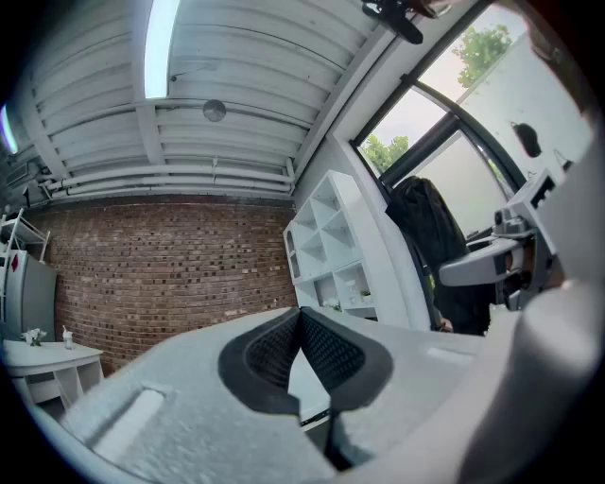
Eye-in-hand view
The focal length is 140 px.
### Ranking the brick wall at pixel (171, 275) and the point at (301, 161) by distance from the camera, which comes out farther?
point at (301, 161)

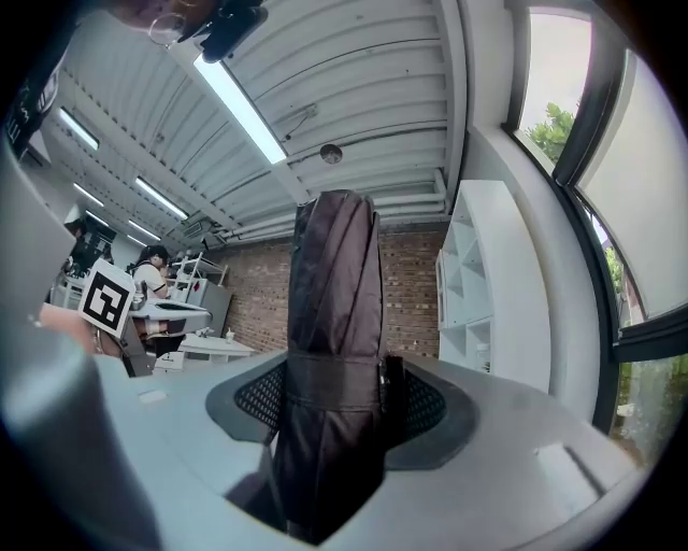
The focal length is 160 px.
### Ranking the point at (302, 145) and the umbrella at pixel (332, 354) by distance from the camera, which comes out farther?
point at (302, 145)

